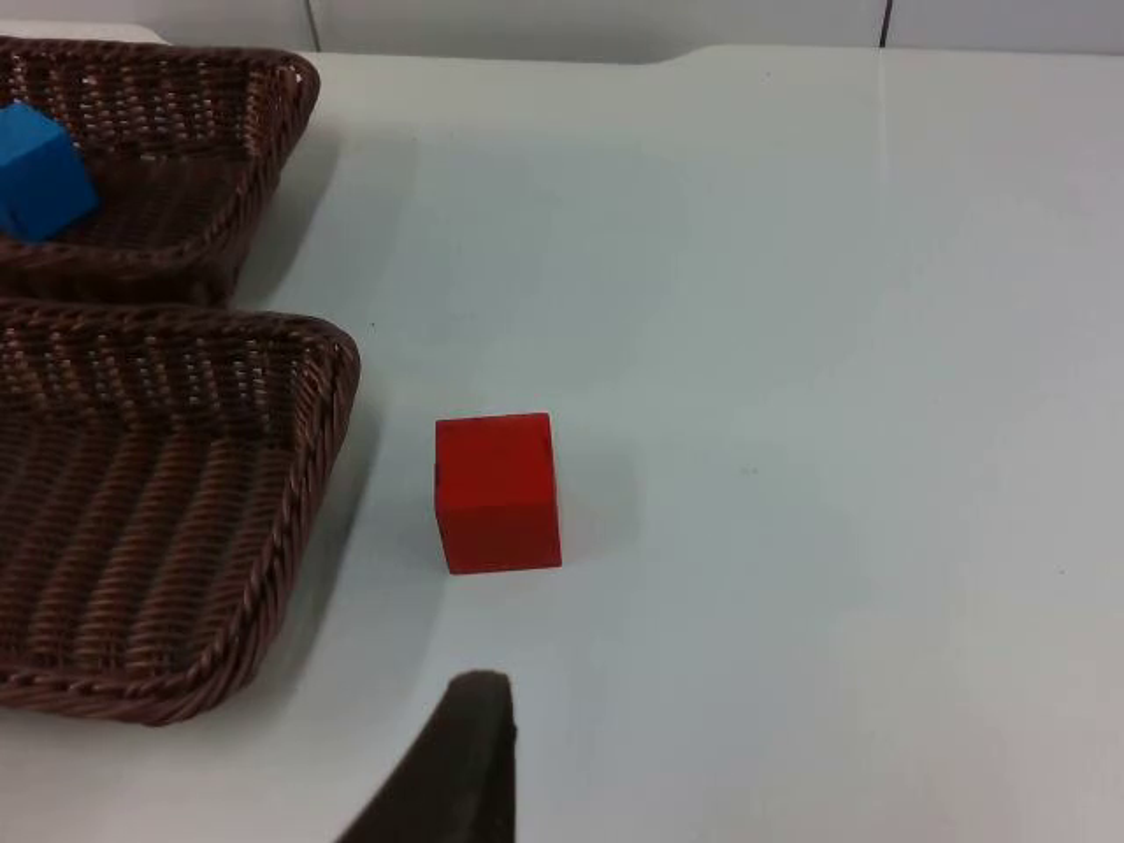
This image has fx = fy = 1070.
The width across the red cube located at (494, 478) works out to 0.048 m.
